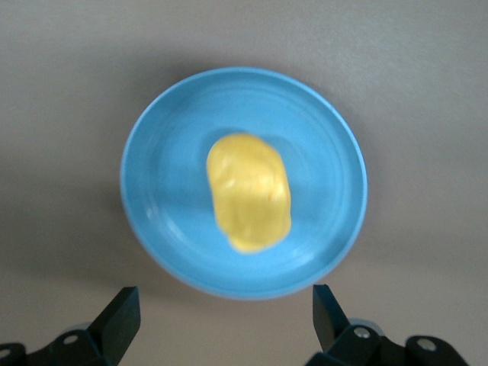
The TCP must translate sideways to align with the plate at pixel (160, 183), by 6.2 cm to the left.
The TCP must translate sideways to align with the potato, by 1.3 cm to the right.
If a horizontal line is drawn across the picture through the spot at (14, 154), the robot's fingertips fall below it.
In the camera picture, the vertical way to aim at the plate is up.
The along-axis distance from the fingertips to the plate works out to 10.0 cm.
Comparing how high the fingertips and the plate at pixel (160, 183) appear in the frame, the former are lower.
